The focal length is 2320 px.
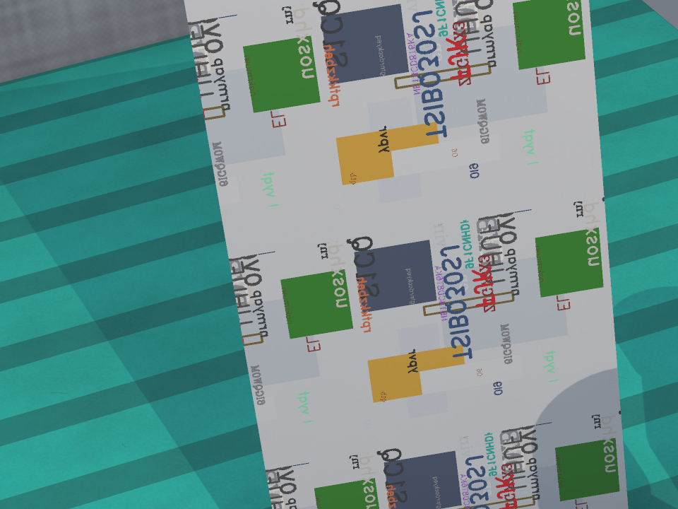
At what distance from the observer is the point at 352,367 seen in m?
0.58

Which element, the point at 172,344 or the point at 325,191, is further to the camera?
the point at 172,344

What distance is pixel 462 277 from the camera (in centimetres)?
57.1

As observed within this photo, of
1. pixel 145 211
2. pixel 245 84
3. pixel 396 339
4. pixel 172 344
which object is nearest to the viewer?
pixel 245 84

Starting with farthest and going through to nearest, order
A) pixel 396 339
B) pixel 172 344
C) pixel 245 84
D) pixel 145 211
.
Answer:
1. pixel 145 211
2. pixel 172 344
3. pixel 396 339
4. pixel 245 84

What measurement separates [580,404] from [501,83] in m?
0.10

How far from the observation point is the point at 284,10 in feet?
1.74

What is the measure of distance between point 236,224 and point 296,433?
0.06 meters

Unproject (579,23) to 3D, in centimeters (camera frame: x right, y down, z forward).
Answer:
(5.6, -5.4, 54.0)

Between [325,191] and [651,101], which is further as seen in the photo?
[651,101]

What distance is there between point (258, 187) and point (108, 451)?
16.8cm

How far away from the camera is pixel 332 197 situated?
0.56 metres

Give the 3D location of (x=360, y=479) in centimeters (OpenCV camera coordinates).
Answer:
(0.6, 5.8, 59.8)

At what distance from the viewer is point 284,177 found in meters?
0.55

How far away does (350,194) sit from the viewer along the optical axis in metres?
0.56

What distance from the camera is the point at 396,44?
538mm

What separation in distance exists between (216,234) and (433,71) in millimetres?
267

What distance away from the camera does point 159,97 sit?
35.33 inches

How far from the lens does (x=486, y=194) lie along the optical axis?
560 millimetres

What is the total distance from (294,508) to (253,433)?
3.73 inches

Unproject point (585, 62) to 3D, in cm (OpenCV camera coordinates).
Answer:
(5.8, -4.5, 54.6)

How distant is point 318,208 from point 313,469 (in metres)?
0.08
